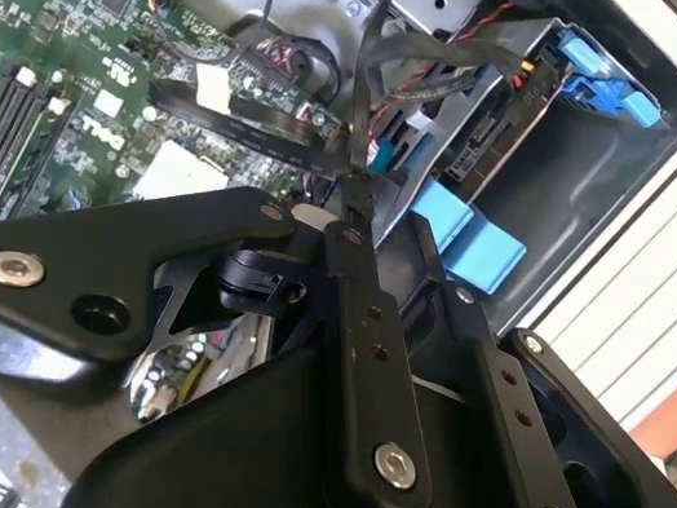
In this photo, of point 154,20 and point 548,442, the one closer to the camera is point 548,442.
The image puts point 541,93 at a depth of 0.183 m.
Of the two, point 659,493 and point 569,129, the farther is point 569,129.
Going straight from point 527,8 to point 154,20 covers 0.205 m.
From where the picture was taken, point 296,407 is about 0.076 m away.
